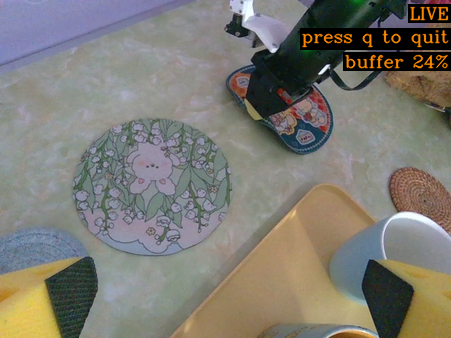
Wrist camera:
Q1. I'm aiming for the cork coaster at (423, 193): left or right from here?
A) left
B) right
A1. B

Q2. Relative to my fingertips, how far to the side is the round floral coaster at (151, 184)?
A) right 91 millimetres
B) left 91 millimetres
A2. B

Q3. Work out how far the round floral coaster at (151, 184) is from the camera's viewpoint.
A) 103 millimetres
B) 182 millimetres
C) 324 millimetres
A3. C

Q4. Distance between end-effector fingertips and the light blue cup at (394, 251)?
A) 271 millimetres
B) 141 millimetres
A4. A

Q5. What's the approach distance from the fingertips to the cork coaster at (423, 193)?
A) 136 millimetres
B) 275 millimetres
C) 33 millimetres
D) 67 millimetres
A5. B

